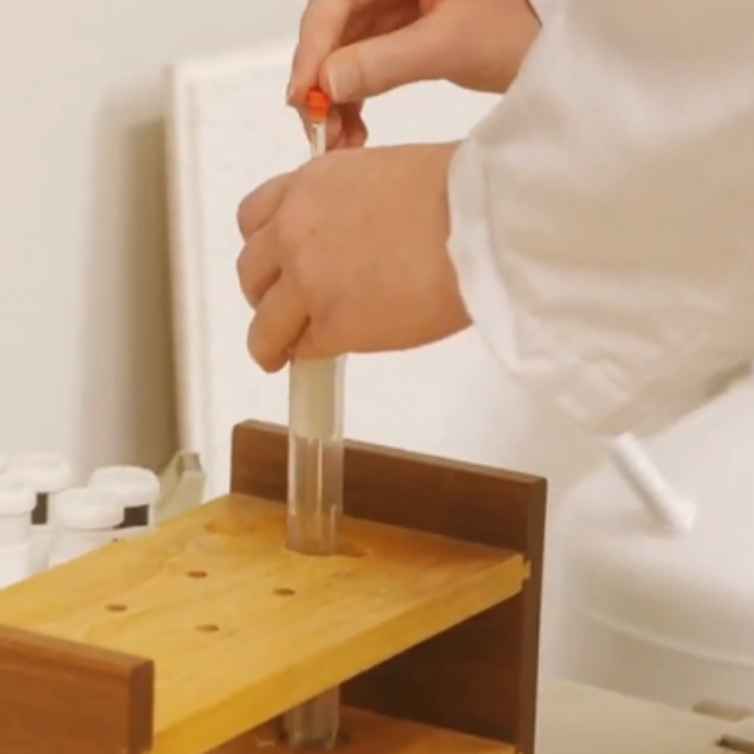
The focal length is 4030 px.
From the camera, how far is the lab coat cuff at column 515, row 316?
[A] 2.54 m
[B] 1.67 m
[C] 5.82 m
[D] 3.84 m
B
